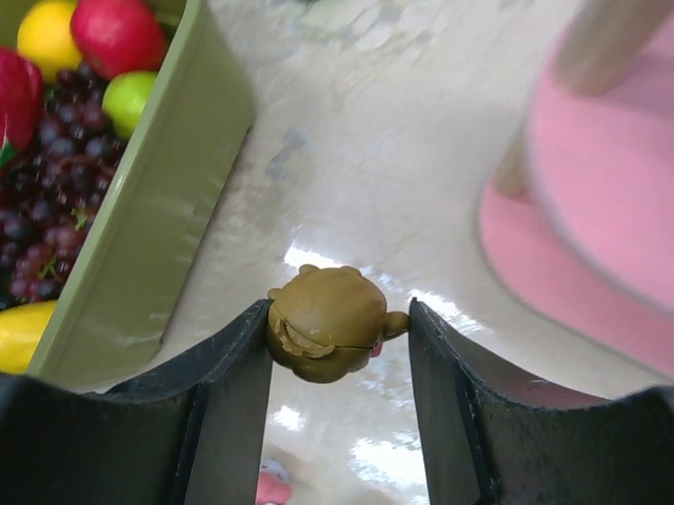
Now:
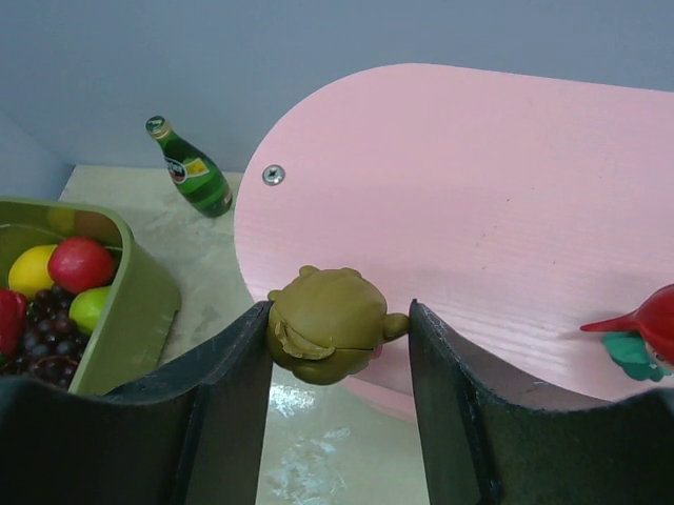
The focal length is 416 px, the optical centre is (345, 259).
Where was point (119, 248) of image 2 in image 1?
[176, 21]
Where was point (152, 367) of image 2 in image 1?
[214, 199]
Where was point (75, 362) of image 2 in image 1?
[110, 176]
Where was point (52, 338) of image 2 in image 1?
[79, 133]
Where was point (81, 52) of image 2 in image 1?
out of view
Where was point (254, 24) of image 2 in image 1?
out of view
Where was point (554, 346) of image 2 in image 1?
out of view
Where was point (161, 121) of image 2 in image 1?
out of view
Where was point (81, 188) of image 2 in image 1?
out of view
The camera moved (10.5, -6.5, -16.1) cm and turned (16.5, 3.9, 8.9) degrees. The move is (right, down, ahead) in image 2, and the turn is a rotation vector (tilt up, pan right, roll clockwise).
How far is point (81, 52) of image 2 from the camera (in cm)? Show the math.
Same point in image 1: out of view, so can't triangulate
Depth ≈ 50.6 cm
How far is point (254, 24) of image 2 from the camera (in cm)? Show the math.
Same point in image 1: out of view, so can't triangulate
Depth ≈ 43.1 cm
